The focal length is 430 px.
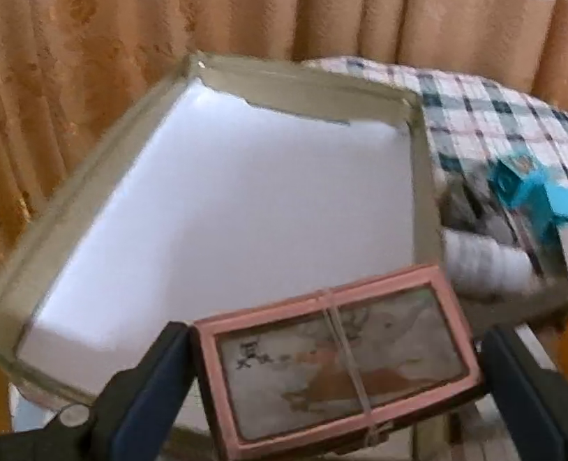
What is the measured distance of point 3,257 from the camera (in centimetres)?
87.0

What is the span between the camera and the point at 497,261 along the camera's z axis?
0.216 metres

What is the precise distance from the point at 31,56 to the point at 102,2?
153mm

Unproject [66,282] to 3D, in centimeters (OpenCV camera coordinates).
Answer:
(-12.1, 2.9, 21.3)

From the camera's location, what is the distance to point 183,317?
0.691 feet

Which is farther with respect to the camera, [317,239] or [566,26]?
[566,26]

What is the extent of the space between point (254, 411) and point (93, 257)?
0.557 feet

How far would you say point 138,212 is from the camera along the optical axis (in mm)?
257

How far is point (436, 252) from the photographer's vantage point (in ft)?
0.709

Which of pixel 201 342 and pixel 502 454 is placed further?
pixel 502 454

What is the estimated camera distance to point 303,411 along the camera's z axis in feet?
0.315

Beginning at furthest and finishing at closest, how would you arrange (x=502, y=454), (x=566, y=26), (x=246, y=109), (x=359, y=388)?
(x=566, y=26) > (x=246, y=109) > (x=502, y=454) > (x=359, y=388)

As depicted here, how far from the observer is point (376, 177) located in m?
0.305

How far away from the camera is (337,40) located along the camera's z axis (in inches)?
19.81

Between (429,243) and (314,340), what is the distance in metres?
0.145

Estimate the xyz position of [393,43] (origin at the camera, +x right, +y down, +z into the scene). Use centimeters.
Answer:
(13.4, -23.7, 48.9)

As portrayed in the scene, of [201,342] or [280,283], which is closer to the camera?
[201,342]

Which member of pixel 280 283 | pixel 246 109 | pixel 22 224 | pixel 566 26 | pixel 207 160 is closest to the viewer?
pixel 280 283

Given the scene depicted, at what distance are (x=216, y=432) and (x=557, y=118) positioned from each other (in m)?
0.475

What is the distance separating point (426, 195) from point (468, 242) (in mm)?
45

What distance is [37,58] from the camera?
564mm

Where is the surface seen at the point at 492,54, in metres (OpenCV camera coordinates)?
(0.260, -0.224, 0.461)

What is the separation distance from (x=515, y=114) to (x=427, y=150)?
8.50 inches
